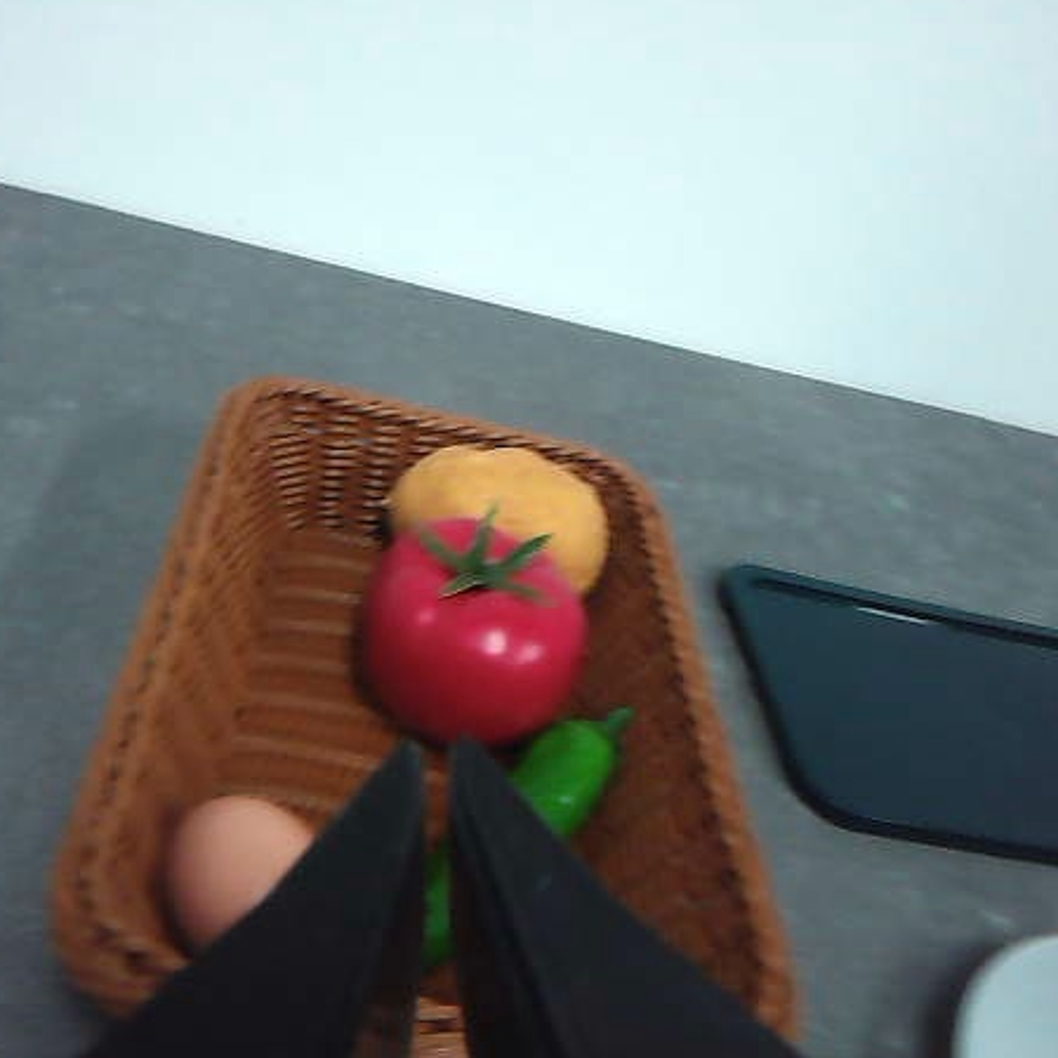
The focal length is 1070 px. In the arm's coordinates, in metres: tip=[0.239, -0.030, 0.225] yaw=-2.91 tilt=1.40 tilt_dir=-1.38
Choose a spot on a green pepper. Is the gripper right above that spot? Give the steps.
Green pepper: at (559, 776)
Where the gripper would land: below the image
Gap right in the image ≈ 0.080 m
Gap up in the image ≈ 0.170 m
Image right, in the arm's axes = (cos(yaw), sin(yaw)) = (cos(-2.91), sin(-2.91)) = (-0.973, -0.230)
Image up, in the arm's axes = (-sin(yaw), cos(yaw)) = (0.230, -0.973)
Move = gap right × image right + gap up × image up = 0.080 × (-0.973, -0.230) + 0.170 × (0.230, -0.973) = (-0.039, -0.184) m
Target = tip + move = (0.239, -0.030) + (-0.039, -0.184) = (0.200, -0.214) m
Distance to move = √((-0.039)² + (-0.184)²) = 0.188 m
Lined up (within 0.02 m)? 0.188 ≥ 0.02, so no
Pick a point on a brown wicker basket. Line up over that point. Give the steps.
Brown wicker basket: at (253, 630)
Where the gripper would land: below the image
Gap right in the image ≈ -0.030 m
Gap up in the image ≈ 0.239 m
Image right, in the arm's axes = (cos(yaw), sin(yaw)) = (cos(-2.91), sin(-2.91)) = (-0.973, -0.230)
Image up, in the arm's axes = (-sin(yaw), cos(yaw)) = (0.230, -0.973)
Move = gap right × image right + gap up × image up = -0.030 × (-0.973, -0.230) + 0.239 × (0.230, -0.973) = (0.084, -0.226) m
Target = tip + move = (0.239, -0.030) + (0.084, -0.226) = (0.323, -0.256) m
Distance to move = √(0.084² + (-0.226)²) = 0.241 m
Lined up before the move (within 0.02 m)? 0.241 ≥ 0.02, so no
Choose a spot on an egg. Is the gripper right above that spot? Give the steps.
Egg: at (234, 865)
Where the gripper would land: below the image
Gap right in the image ≈ -0.019 m
Gap up in the image ≈ 0.109 m
Image right, in the arm's axes = (cos(yaw), sin(yaw)) = (cos(-2.91), sin(-2.91)) = (-0.973, -0.230)
Image up, in the arm's axes = (-sin(yaw), cos(yaw)) = (0.230, -0.973)
Move = gap right × image right + gap up × image up = -0.019 × (-0.973, -0.230) + 0.109 × (0.230, -0.973) = (0.044, -0.102) m
Target = tip + move = (0.239, -0.030) + (0.044, -0.102) = (0.283, -0.132) m
Distance to move = √(0.044² + (-0.102)²) = 0.111 m
Lined up (within 0.02 m)? 0.111 ≥ 0.02, so no
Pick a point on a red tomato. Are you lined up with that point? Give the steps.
Red tomato: at (474, 630)
Where the gripper would land: below the image
Gap right in the image ≈ 0.042 m
Gap up in the image ≈ 0.195 m
Image right, in the arm's axes = (cos(yaw), sin(yaw)) = (cos(-2.91), sin(-2.91)) = (-0.973, -0.230)
Image up, in the arm's axes = (-sin(yaw), cos(yaw)) = (0.230, -0.973)
Move = gap right × image right + gap up × image up = 0.042 × (-0.973, -0.230) + 0.195 × (0.230, -0.973) = (0.004, -0.199) m
Target = tip + move = (0.239, -0.030) + (0.004, -0.199) = (0.243, -0.229) m
Distance to move = √(0.004² + (-0.199)²) = 0.199 m
Lined up (within 0.02 m)? 0.199 ≥ 0.02, so no
